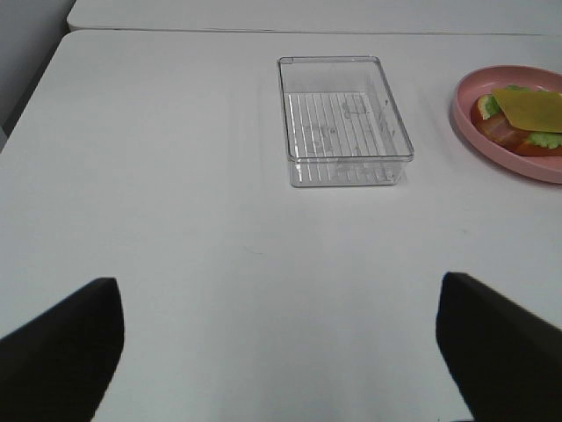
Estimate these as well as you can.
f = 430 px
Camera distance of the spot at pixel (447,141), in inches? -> Approximately 21.4 in.
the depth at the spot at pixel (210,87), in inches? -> Approximately 23.5 in.
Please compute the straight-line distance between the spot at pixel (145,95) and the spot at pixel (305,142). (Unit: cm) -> Approximately 22.6 cm.
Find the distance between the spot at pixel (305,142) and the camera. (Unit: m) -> Approximately 0.532 m.
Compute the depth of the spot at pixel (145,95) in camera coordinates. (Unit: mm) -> Approximately 579 mm.
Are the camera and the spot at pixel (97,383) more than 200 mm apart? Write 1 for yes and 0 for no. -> 0
